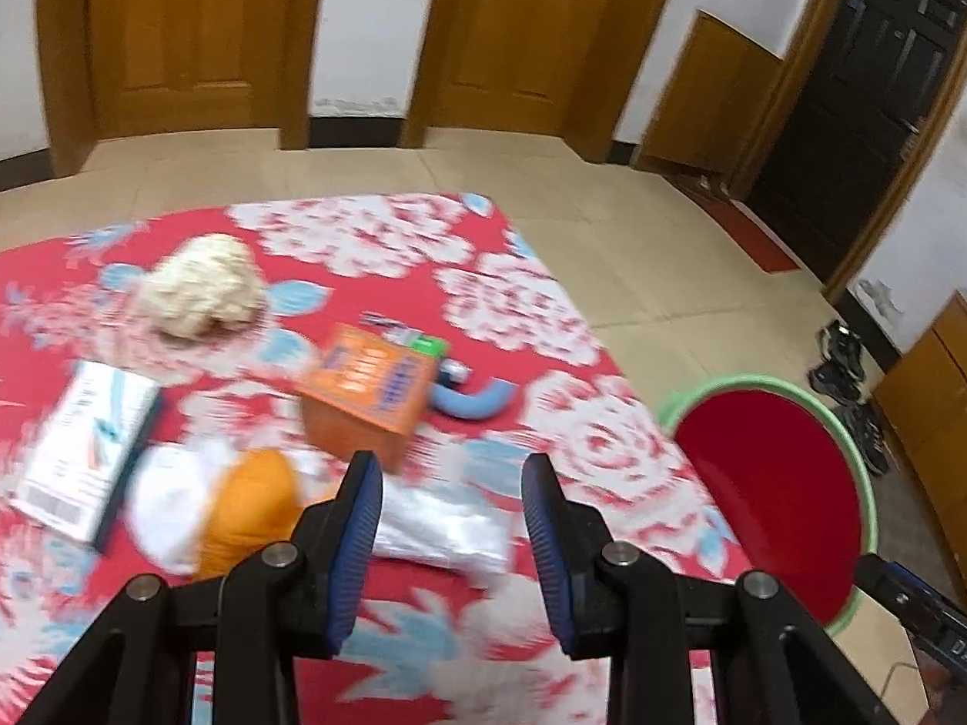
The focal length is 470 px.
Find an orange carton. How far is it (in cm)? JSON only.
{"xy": [367, 395], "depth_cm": 19.1}
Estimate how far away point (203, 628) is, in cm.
6.1
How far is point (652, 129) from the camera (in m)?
1.963
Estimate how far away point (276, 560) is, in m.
0.072
